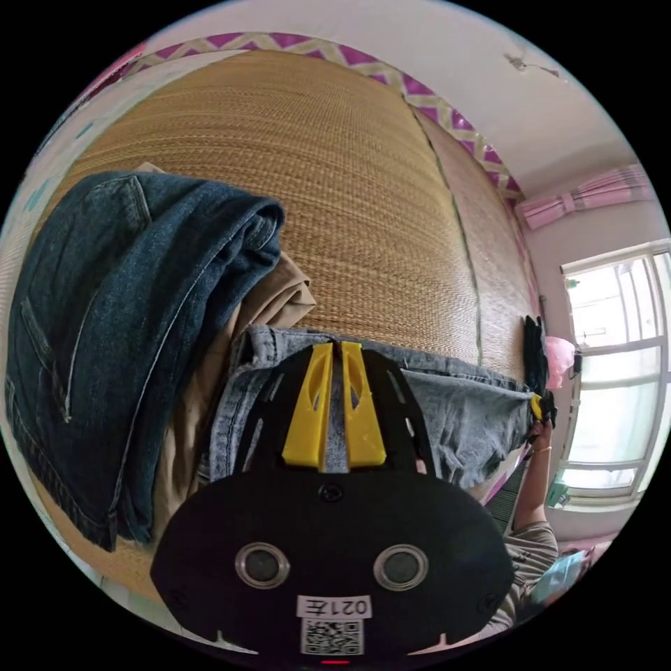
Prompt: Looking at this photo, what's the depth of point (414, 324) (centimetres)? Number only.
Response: 30.6

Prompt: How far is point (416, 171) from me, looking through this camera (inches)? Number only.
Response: 15.5

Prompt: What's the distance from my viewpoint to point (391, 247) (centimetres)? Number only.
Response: 30.1

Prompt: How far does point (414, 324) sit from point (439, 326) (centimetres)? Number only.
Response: 7.2

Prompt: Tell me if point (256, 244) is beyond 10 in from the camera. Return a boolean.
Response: false

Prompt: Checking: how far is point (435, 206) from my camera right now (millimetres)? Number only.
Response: 402

